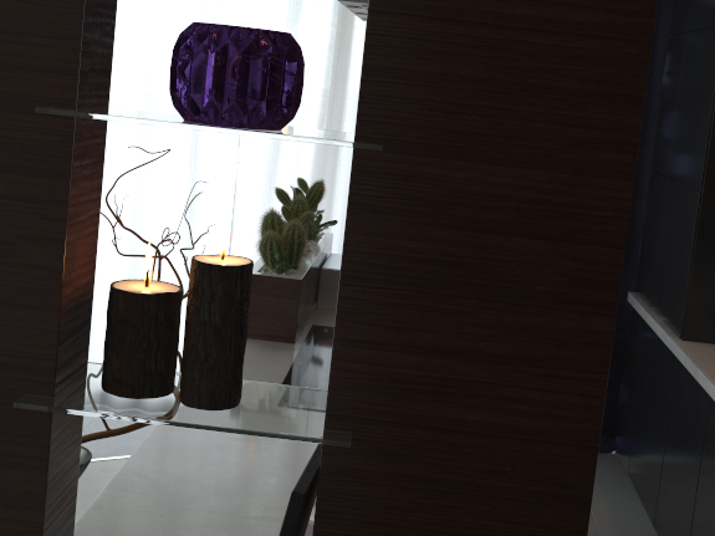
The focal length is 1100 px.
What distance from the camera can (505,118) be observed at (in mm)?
1051

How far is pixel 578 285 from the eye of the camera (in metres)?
1.07

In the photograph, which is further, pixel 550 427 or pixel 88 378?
pixel 88 378

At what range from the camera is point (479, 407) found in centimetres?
110

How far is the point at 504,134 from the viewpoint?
1.05 meters

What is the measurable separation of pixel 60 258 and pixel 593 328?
53 centimetres

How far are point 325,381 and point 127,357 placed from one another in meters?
1.92

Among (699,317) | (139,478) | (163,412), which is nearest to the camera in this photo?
(163,412)

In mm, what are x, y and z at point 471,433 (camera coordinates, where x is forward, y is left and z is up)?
(1106, -114, -164)

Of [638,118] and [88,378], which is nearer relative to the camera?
[638,118]

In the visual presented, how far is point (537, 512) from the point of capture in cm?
111

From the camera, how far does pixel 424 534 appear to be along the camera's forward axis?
113 centimetres

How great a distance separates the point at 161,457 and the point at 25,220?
1.35 meters

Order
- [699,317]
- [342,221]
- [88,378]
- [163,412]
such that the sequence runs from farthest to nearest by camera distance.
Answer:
[342,221], [699,317], [88,378], [163,412]

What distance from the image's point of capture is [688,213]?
4.11 m

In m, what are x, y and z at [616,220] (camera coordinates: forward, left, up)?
(1.06, -0.25, 0.05)

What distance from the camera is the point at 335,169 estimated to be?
5.12 metres

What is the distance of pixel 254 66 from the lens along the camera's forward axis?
3.41 feet

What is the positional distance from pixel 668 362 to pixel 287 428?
11.0 feet

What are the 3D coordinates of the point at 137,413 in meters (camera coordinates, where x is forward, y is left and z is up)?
(1.11, 0.22, -0.14)

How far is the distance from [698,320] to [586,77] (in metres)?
3.20

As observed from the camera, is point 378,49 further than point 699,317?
No

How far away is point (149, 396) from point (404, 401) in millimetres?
266
